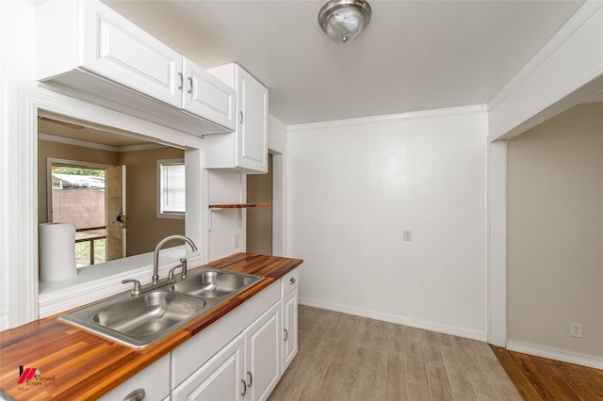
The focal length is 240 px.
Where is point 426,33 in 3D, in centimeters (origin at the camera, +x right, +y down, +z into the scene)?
(72, -96, 141)

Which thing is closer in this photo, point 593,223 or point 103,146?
point 593,223

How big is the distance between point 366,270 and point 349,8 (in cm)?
249

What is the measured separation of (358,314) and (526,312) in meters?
1.56

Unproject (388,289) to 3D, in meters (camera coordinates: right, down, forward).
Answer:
(0.99, 1.01, 2.77)

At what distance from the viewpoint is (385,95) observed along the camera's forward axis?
226cm

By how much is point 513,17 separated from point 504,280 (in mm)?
2141

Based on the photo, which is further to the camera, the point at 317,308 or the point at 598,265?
the point at 317,308

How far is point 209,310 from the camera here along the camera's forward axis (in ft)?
3.76

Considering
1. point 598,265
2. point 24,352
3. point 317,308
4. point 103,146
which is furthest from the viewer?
point 103,146

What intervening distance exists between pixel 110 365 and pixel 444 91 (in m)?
2.76

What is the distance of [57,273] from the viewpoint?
3.94ft

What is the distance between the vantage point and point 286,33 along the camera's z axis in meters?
1.41

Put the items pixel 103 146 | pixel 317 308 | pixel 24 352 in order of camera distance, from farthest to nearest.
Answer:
1. pixel 103 146
2. pixel 317 308
3. pixel 24 352

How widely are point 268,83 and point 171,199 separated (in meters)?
2.90

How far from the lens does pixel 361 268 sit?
289 centimetres

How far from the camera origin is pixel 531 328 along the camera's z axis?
7.31 ft

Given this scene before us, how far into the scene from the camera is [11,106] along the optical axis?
95 centimetres

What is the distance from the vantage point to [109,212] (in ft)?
12.8

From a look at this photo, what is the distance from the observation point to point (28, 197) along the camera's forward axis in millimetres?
998

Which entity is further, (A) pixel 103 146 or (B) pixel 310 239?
(A) pixel 103 146

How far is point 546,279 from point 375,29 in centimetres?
256

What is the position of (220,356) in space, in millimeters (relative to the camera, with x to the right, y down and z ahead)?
(-390, 747, 1171)
